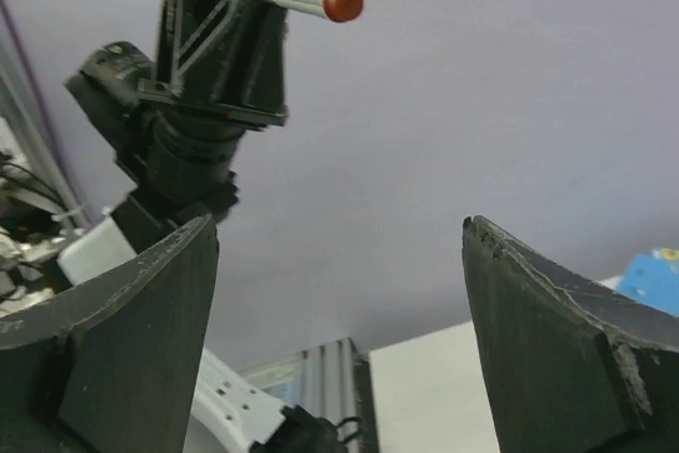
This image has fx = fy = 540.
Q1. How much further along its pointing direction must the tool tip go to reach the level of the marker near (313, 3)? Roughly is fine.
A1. 7 cm.

